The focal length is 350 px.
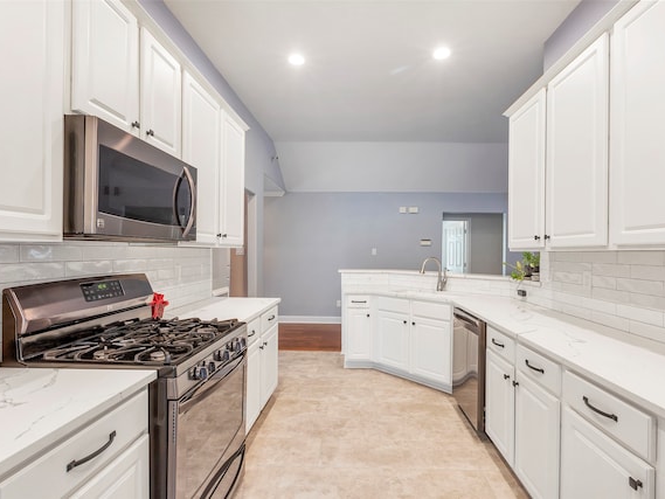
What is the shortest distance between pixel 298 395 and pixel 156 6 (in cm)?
312

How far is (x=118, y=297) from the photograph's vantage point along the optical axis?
1.81 metres

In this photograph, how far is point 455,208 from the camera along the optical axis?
20.4 ft

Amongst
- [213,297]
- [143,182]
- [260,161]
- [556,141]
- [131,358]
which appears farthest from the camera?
[260,161]

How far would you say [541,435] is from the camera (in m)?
1.60

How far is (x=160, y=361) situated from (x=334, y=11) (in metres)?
2.37

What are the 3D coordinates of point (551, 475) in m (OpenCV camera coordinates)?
(0.97, 1.00, 1.50)

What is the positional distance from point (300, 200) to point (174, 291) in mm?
4036

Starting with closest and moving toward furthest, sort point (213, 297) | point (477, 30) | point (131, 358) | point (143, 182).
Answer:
point (131, 358), point (143, 182), point (477, 30), point (213, 297)

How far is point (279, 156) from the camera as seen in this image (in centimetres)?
556

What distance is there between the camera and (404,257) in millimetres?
6265

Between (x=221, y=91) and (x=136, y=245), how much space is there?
6.18ft

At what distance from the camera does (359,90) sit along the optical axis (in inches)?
137

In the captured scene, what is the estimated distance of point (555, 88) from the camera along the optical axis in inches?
78.4

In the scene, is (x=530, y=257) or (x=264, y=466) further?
(x=530, y=257)

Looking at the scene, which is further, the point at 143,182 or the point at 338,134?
the point at 338,134

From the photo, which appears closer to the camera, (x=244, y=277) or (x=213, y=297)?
(x=213, y=297)

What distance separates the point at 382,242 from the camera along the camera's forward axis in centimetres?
629

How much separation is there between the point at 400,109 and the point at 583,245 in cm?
277

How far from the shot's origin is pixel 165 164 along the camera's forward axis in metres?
1.75

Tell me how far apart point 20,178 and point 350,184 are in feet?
16.9

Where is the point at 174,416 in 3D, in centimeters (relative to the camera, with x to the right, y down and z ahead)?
(-56, 59, 124)

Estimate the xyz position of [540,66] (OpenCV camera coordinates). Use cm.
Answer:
(182, -160, 297)
